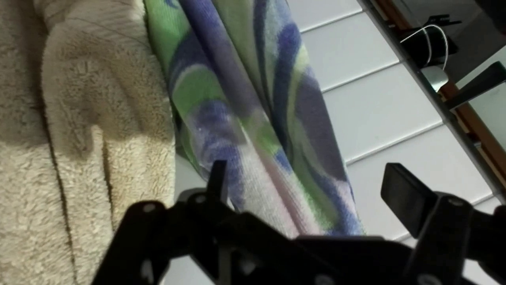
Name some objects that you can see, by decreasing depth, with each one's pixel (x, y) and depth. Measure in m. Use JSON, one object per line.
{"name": "colorful patterned towel", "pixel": [242, 86], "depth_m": 0.176}
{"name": "beige towel", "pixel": [107, 113], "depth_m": 0.171}
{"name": "beige towel", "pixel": [35, 248], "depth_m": 0.137}

